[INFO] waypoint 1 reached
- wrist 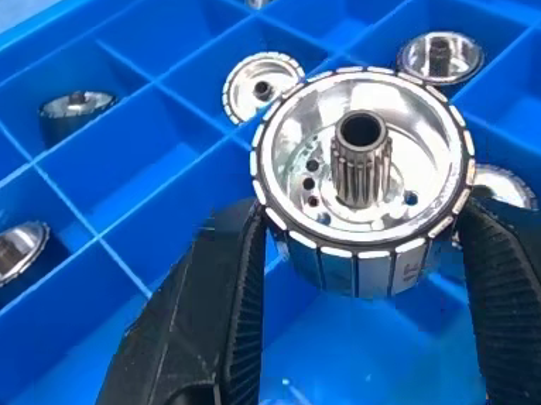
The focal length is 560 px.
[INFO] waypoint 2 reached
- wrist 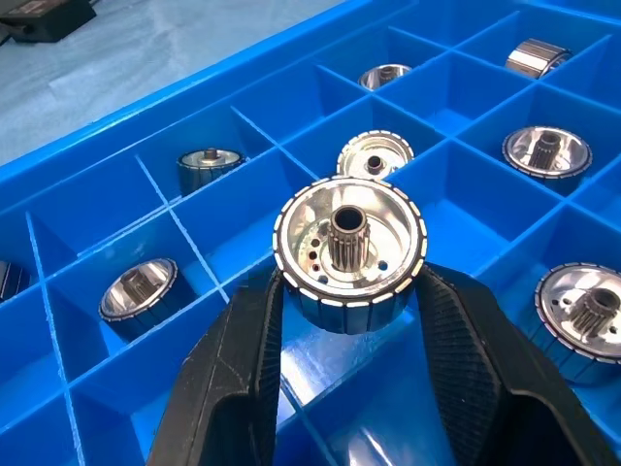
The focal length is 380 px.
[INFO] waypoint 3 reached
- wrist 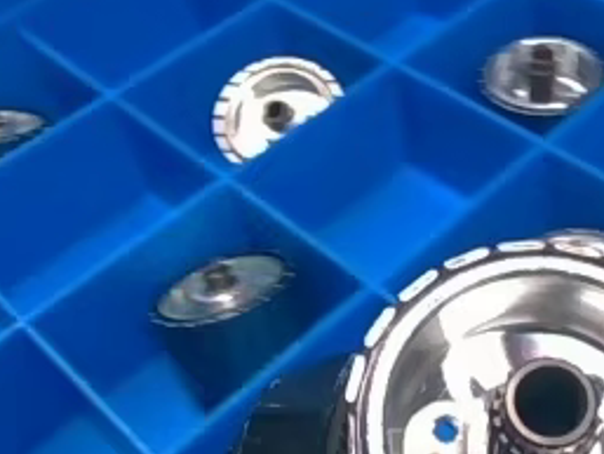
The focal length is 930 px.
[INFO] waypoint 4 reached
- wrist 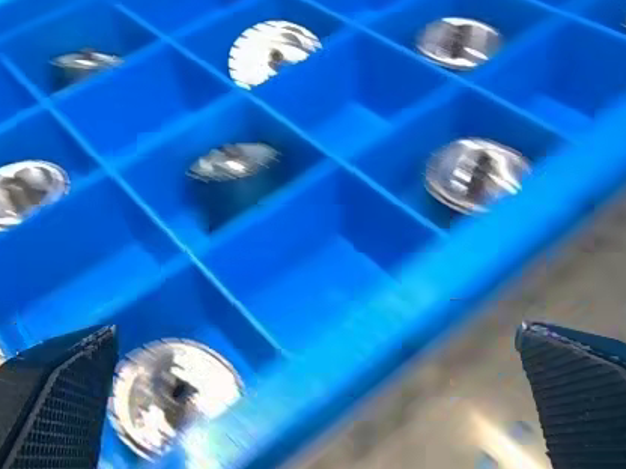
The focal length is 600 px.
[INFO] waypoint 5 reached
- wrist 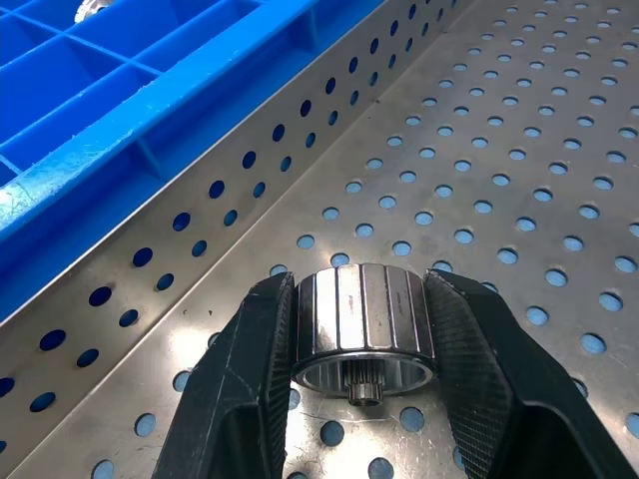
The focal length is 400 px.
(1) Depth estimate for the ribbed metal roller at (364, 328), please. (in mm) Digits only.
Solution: 84
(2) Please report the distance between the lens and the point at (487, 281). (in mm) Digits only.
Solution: 135
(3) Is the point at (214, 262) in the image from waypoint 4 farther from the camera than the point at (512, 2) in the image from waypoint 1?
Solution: No.
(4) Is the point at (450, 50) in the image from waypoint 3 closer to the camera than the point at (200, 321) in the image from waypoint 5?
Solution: No.
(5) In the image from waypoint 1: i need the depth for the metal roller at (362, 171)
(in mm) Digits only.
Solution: 96
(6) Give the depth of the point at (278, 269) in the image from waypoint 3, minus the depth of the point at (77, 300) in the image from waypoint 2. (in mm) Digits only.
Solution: 73
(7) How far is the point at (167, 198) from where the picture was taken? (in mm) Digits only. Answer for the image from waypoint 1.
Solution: 200
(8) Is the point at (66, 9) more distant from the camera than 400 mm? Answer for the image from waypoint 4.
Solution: No.
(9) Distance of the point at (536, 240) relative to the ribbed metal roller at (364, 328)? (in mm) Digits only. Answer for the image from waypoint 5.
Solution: 92
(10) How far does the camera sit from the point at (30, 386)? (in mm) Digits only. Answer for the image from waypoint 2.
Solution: 158
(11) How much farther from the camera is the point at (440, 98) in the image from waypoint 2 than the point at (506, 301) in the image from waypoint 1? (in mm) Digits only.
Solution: 140
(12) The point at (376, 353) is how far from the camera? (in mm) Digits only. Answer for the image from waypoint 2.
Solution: 118
